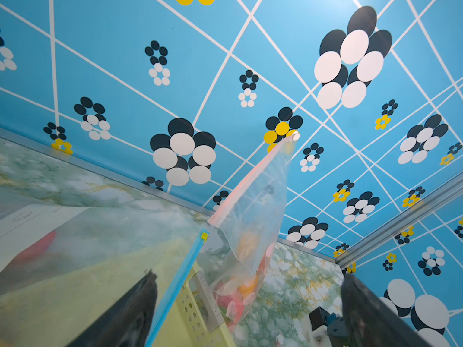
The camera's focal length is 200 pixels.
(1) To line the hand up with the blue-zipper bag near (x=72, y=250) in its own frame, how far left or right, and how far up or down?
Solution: Move 0.282 m to the left and 0.170 m down.
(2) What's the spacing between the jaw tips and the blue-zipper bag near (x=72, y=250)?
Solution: Something like 0.373 m.
